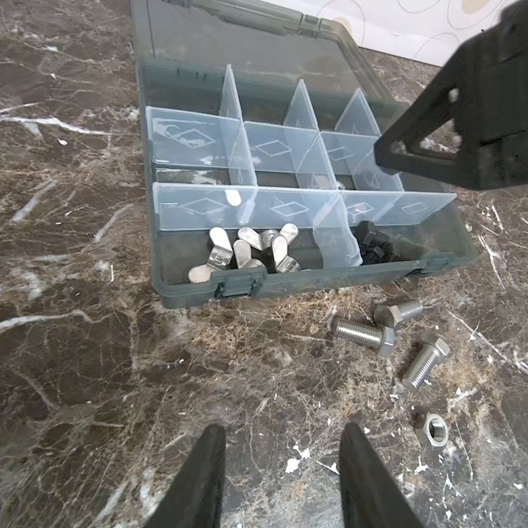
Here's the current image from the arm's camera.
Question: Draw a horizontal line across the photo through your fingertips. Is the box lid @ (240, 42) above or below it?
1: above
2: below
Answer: 1: above

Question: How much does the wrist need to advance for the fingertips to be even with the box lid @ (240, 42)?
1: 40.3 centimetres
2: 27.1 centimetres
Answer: 1: 40.3 centimetres

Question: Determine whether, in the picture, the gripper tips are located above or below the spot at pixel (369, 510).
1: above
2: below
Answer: 1: above

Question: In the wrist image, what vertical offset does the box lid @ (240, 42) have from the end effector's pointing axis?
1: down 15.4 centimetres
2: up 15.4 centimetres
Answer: 2: up 15.4 centimetres

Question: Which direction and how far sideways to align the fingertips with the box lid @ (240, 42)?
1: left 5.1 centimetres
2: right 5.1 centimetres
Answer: 1: left 5.1 centimetres

